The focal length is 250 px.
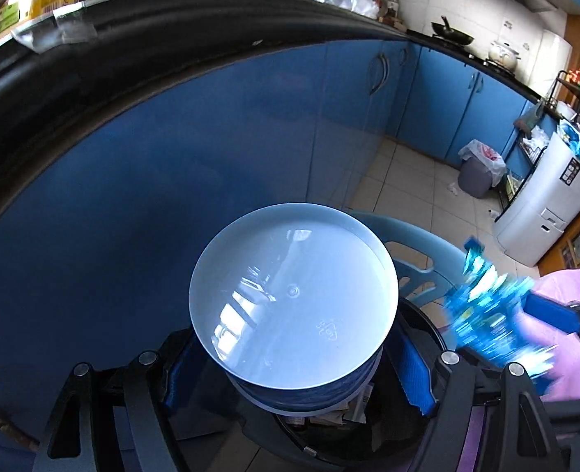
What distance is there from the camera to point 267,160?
184 millimetres

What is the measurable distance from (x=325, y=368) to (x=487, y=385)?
0.056 meters

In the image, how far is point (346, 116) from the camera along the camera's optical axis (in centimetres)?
36.0

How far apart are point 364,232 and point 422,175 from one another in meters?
1.571

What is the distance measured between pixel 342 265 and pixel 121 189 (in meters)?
0.083

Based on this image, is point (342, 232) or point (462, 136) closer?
point (342, 232)

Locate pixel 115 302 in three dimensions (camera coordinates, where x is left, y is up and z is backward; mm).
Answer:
(79, -29, -92)

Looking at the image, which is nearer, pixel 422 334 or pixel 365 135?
pixel 422 334

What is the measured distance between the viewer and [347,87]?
301 millimetres

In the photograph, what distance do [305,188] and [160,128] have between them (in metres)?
0.247

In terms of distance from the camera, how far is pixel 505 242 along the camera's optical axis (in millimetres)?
1029

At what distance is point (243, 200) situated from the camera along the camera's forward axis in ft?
0.576

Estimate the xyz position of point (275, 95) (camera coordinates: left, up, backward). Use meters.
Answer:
(0.010, 0.093, -0.150)

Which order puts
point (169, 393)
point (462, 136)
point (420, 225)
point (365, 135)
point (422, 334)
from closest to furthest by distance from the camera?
point (169, 393) < point (422, 334) < point (365, 135) < point (420, 225) < point (462, 136)

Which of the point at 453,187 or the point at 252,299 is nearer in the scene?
the point at 252,299

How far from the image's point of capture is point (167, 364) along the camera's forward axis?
0.229 ft

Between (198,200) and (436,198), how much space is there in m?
1.455

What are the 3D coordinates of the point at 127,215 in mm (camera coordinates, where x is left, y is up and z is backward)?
(63, 9, -84)

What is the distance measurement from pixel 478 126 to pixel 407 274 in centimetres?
156.8

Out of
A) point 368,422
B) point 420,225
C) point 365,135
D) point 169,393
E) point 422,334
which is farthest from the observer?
point 420,225

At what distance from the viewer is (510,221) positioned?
0.980 m

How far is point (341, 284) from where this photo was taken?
79 millimetres

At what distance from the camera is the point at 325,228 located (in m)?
0.094
